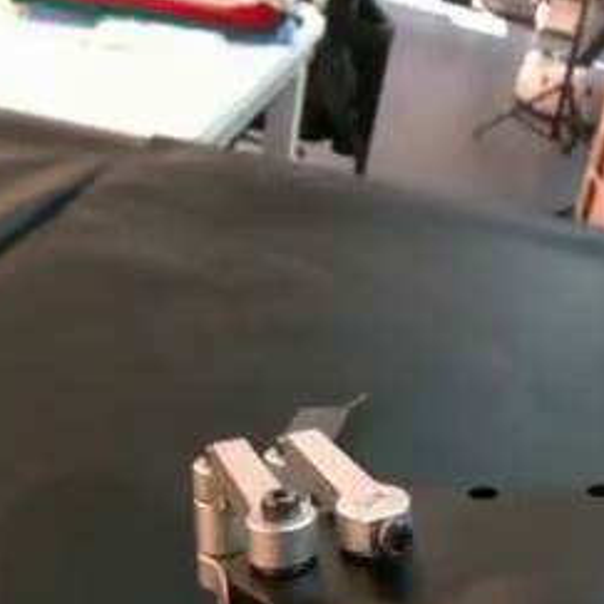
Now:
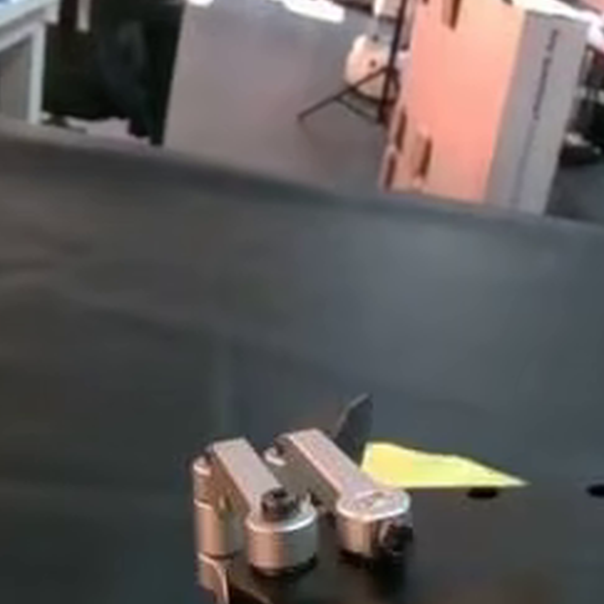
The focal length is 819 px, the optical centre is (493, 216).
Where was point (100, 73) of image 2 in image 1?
[322, 97]
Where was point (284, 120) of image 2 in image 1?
[460, 136]
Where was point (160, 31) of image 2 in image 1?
[368, 54]
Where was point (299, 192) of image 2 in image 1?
out of view
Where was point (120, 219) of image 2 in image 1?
[496, 290]
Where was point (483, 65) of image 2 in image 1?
out of view
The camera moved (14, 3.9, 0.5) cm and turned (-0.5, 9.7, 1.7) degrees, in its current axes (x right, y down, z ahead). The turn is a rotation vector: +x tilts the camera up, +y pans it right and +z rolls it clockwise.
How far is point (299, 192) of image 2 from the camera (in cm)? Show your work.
Match in image 1: out of view, so can't triangulate
Depth by eye ≈ 58.1 cm
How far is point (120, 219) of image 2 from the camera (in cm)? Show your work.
Match in image 1: (496, 290)
Lens distortion: small
With the camera's turn undone = (496, 290) rotated by (0.5, -9.7, -1.7) degrees = (358, 286)
Disparity in x = 358 - 120 = 238 px
Pixels from centre = 358 - 493 = -135 px
Depth = (focal length × move right - pixels from centre × move ahead) / disparity = (819 × 14 - (-135) × 0.5) / 238 = (11466 - (-67.5)) / 238 = 11533.5 / 238 = 48.5 cm
